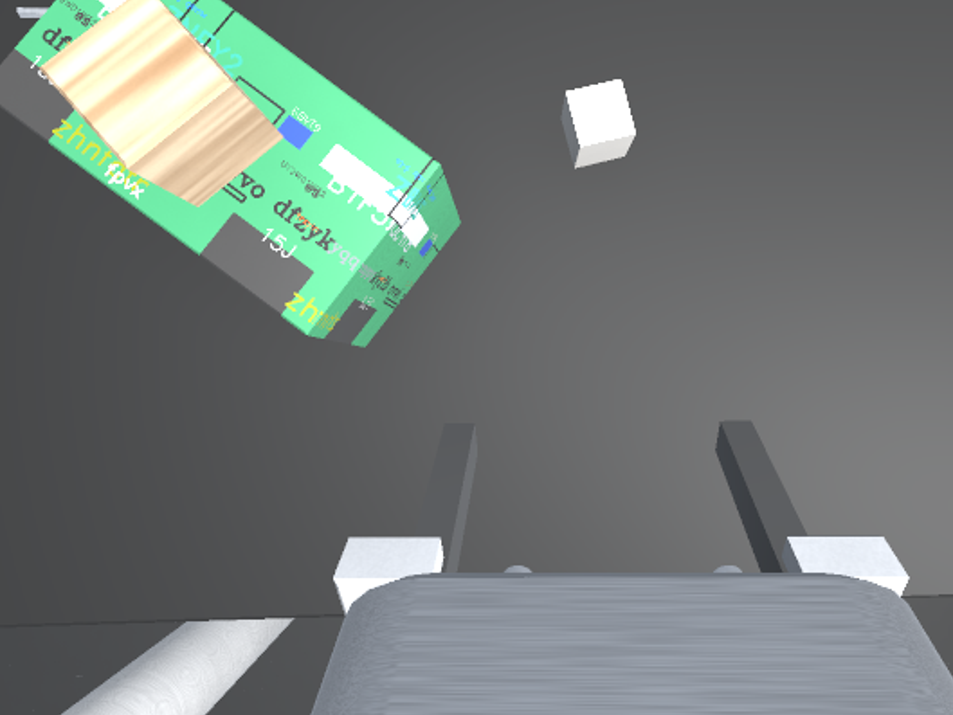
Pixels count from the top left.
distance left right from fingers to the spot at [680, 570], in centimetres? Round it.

right by 5

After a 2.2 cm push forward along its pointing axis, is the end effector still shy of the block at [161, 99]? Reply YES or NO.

YES.

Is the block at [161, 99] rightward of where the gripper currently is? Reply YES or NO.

NO.

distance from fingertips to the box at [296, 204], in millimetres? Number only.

131

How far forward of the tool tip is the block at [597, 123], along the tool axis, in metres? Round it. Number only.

0.15

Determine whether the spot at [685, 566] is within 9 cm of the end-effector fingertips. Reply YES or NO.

NO.

